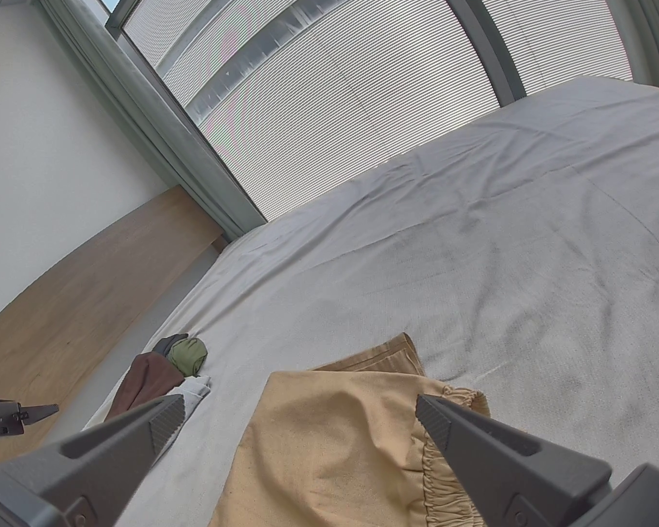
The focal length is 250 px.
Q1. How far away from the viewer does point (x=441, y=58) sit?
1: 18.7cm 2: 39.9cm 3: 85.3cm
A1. 3

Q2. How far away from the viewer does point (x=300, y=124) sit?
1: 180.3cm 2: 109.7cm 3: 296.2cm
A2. 2

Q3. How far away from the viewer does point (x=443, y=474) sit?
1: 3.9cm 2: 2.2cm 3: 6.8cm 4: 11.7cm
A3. 4

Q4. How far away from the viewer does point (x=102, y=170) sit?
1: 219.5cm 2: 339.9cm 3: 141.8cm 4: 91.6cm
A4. 4

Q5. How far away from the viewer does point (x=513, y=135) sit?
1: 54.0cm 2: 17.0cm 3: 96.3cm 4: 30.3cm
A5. 1

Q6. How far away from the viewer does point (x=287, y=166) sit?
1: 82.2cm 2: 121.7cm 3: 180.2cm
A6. 2

